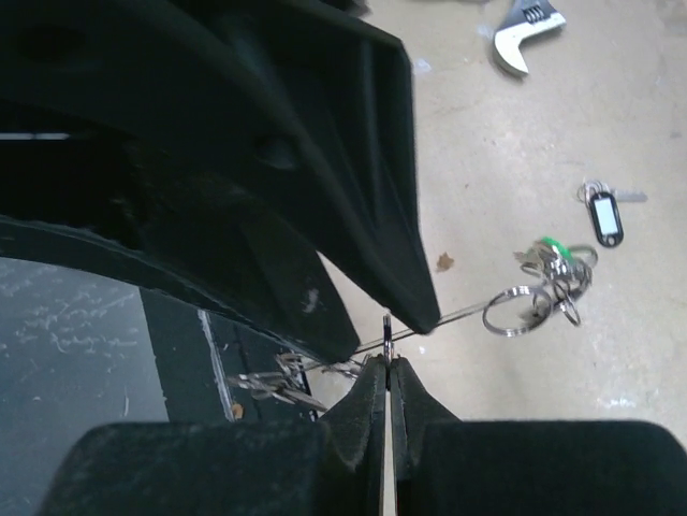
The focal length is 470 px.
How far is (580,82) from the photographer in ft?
1.311

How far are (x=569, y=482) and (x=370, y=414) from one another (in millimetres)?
63

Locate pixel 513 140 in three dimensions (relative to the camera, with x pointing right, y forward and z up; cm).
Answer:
(15.0, 39.8, 10.4)

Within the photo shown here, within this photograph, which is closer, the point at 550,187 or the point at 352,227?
the point at 352,227

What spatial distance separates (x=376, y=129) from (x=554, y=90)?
356mm

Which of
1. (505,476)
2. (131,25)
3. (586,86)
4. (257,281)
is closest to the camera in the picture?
(505,476)

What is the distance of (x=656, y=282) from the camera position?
1.177ft

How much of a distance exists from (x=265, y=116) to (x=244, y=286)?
63 millimetres

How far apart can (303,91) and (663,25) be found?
1.504 feet

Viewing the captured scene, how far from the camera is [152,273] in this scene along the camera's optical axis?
11.3cm

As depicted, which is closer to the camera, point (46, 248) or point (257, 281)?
point (46, 248)

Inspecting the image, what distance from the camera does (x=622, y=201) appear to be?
14.76 inches

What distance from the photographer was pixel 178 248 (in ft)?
0.377

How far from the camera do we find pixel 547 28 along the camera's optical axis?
0.396m

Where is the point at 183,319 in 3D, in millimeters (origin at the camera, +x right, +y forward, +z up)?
(-132, 402, -51)

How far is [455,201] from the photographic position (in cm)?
39.5

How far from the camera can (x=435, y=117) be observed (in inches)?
16.22
